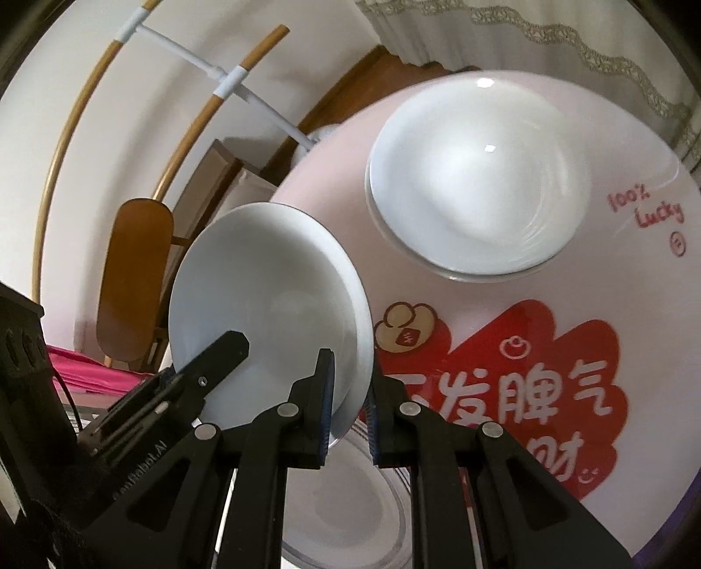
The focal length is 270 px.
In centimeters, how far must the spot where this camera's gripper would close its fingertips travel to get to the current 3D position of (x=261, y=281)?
6.8

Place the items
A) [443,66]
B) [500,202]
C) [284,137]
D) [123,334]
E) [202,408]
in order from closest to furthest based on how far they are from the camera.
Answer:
[202,408] < [500,202] < [123,334] < [443,66] < [284,137]

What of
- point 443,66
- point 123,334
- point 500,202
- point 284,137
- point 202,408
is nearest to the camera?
point 202,408

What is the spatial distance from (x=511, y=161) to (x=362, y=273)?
5.84 inches

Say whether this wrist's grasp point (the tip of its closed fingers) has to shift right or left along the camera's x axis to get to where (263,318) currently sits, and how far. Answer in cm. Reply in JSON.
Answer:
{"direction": "left", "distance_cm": 5.1}

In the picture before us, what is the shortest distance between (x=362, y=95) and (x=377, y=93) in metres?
0.093

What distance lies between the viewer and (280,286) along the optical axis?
5.92 inches

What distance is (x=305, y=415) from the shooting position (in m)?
0.078

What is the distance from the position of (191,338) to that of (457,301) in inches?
6.99

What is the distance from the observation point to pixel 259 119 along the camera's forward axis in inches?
42.74

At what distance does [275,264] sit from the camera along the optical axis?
0.142 m

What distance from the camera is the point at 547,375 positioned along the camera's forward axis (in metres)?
0.136

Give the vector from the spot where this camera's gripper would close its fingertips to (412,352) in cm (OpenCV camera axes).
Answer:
(4.7, 0.8, 5.8)

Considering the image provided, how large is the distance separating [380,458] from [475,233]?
6.01 inches

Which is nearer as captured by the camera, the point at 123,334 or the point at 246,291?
the point at 246,291

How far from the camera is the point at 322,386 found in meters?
0.091

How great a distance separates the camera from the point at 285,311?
0.155 meters

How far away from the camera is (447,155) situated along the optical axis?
165 mm

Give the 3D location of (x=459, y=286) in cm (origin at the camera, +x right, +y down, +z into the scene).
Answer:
(7.9, -0.3, 17.6)

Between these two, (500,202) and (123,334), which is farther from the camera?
(123,334)

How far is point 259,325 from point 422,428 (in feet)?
0.395

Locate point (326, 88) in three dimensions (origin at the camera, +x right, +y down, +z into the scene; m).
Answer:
(-0.103, -1.100, 1.179)

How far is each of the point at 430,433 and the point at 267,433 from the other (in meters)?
0.045

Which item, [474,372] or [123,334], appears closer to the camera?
[474,372]

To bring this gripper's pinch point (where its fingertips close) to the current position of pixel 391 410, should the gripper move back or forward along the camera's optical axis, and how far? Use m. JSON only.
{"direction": "back", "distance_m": 0.050}

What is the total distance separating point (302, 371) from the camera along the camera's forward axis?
0.501 ft

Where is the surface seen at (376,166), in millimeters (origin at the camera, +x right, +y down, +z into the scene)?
(19, -74, 152)
